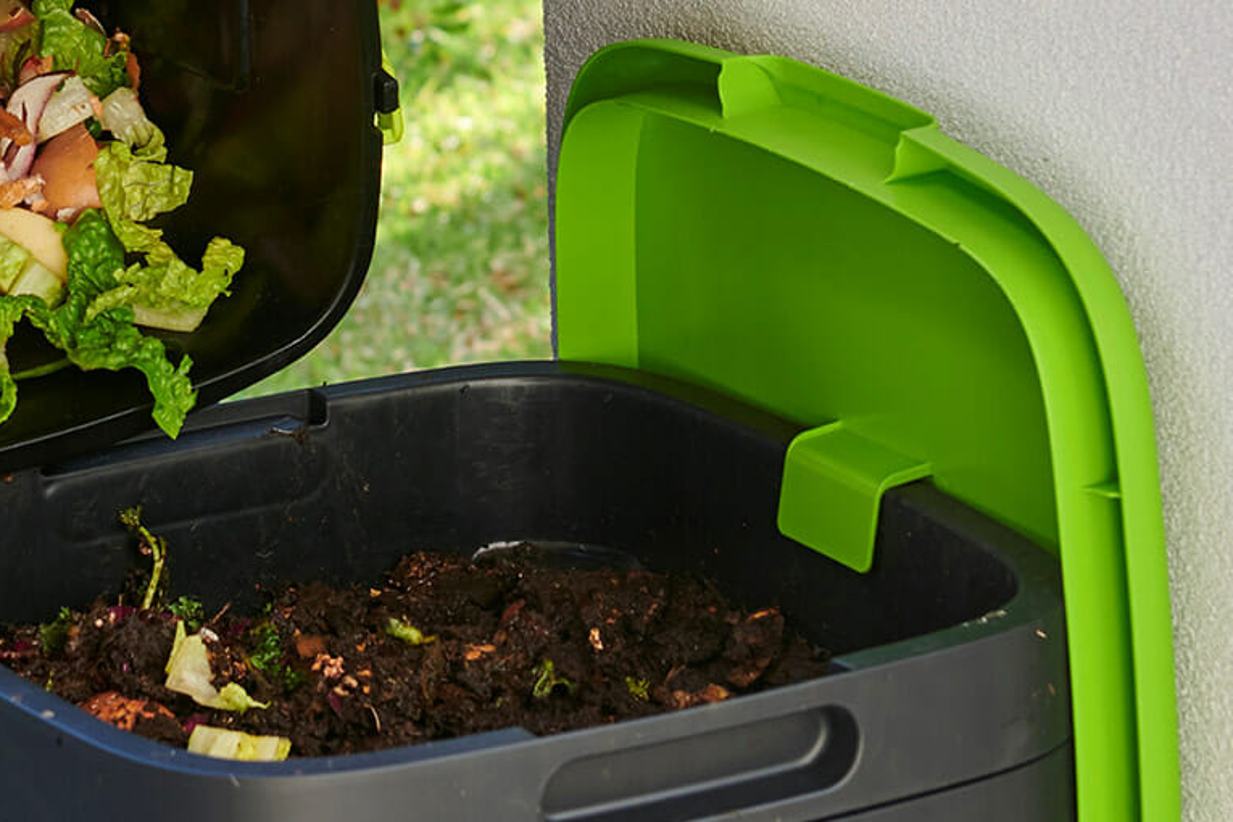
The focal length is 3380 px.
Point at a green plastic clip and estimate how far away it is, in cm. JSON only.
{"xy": [840, 492], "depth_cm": 121.1}
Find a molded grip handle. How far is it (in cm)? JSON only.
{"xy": [701, 777], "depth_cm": 104.7}
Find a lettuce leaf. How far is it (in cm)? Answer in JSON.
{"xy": [95, 326], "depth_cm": 125.9}
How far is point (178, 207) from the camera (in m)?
1.296
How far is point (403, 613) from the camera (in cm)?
127.2
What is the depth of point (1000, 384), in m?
1.159
